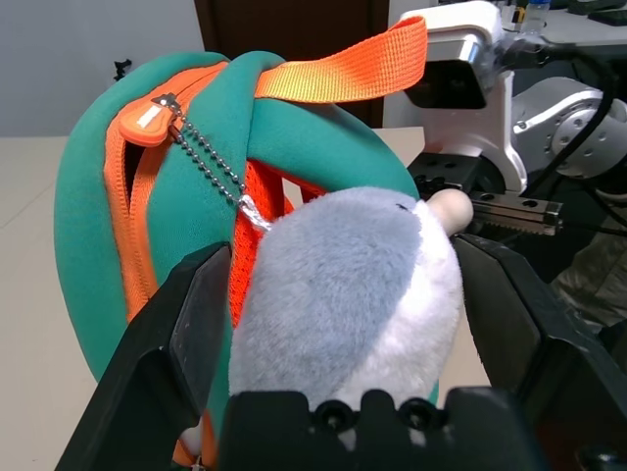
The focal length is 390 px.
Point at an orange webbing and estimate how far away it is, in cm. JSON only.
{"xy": [382, 66], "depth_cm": 14.6}
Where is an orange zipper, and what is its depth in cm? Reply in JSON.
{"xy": [129, 208], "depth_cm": 13.7}
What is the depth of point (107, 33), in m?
2.266
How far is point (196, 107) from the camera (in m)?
0.142
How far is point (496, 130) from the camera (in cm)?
20.0
